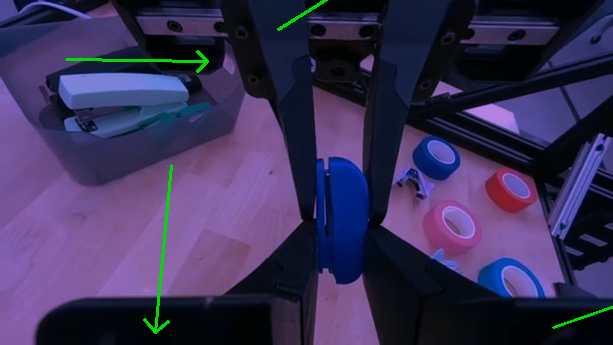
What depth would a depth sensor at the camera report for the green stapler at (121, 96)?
29.4 centimetres
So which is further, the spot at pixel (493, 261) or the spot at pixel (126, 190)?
the spot at pixel (493, 261)
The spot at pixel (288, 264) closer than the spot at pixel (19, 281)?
yes
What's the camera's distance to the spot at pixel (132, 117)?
31.9 centimetres
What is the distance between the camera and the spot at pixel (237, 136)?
37.2 centimetres
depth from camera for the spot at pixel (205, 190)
31.7 centimetres
